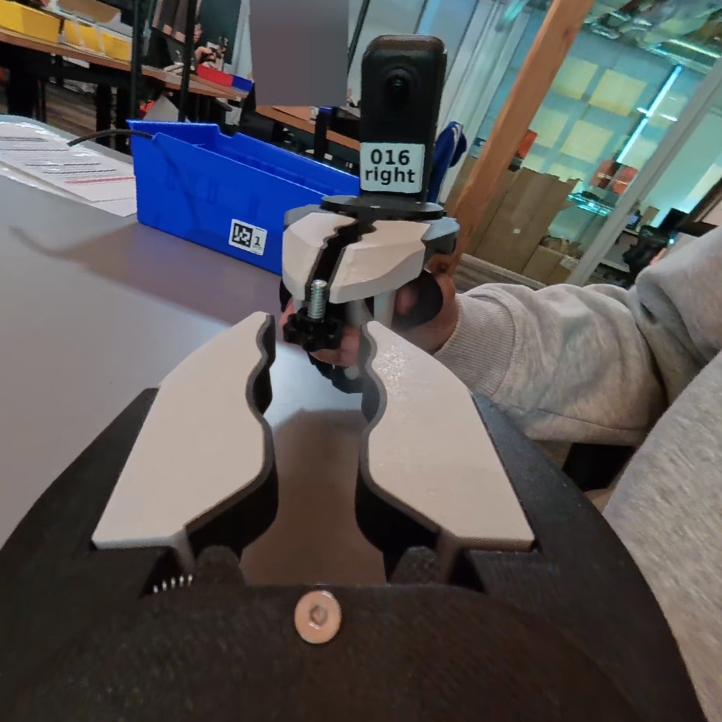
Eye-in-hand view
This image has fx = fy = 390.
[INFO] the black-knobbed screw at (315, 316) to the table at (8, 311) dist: 24.3 cm
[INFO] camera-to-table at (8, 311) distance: 24.0 cm
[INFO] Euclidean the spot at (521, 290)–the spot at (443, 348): 9.2 cm
